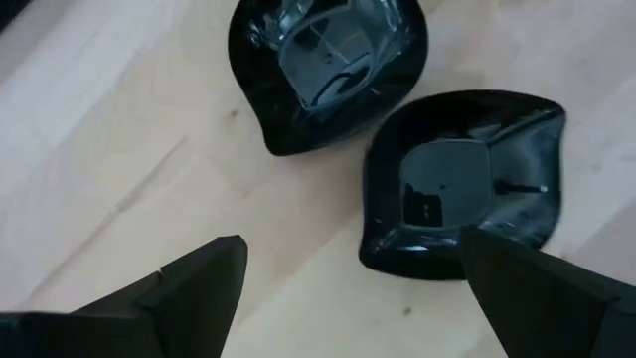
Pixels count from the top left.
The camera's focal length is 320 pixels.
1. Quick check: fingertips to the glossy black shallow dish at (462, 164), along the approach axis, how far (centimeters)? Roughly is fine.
4 centimeters.
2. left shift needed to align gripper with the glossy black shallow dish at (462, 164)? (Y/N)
N.
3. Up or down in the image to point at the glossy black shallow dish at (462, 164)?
Up.
